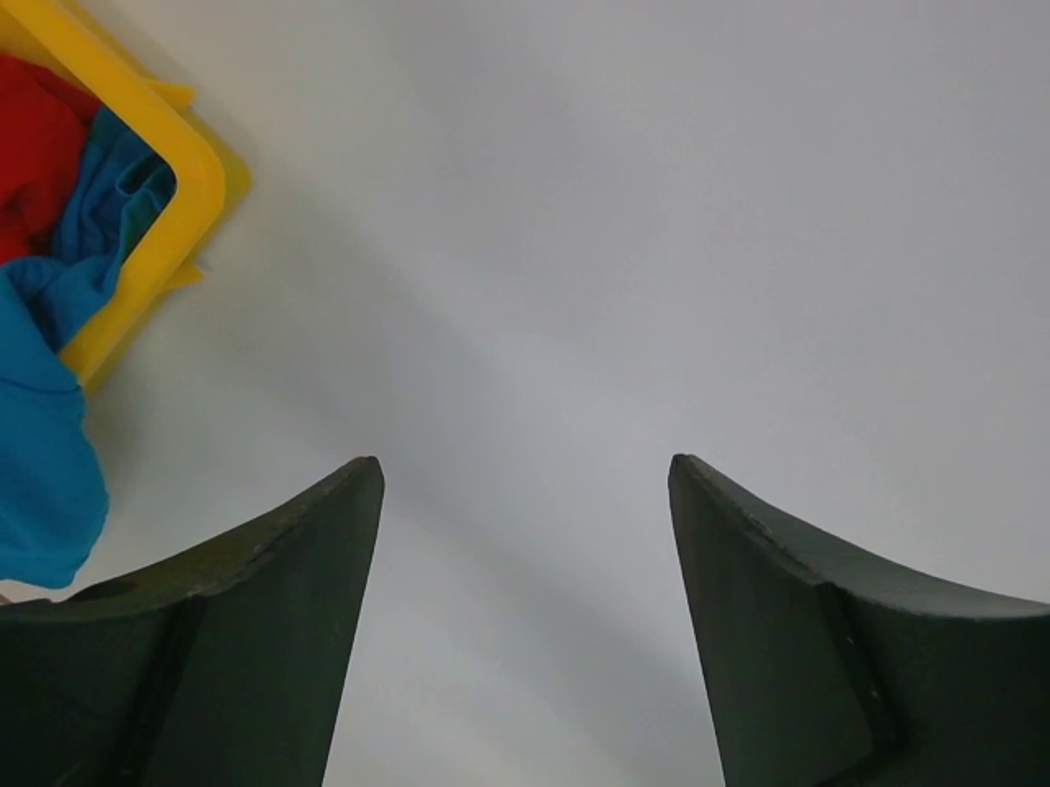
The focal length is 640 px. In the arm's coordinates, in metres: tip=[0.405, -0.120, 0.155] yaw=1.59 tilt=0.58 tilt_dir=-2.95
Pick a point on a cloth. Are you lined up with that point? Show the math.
Cloth: pixel (45, 113)
Going straight down, the gripper lands at: (563, 340)
Offset right in the image ≈ -0.185 m
Offset up in the image ≈ 0.093 m
Image right, in the arm's axes = (cos(yaw), sin(yaw)) = (cos(1.59), sin(1.59)) = (-0.019, 1.000)
Image up, in the arm's axes = (-sin(yaw), cos(yaw)) = (-1.000, -0.019)
Move = offset right × image right + offset up × image up = -0.185 × (-0.019, 1.000) + 0.093 × (-1.000, -0.019) = (-0.089, -0.187) m
Goal = tip + move = (0.405, -0.120) + (-0.089, -0.187) = (0.316, -0.307) m
Distance to move = √((-0.089)² + (-0.187)²) = 0.207 m
Lined up (within 0.02 m)? 0.207 ≥ 0.02, so no
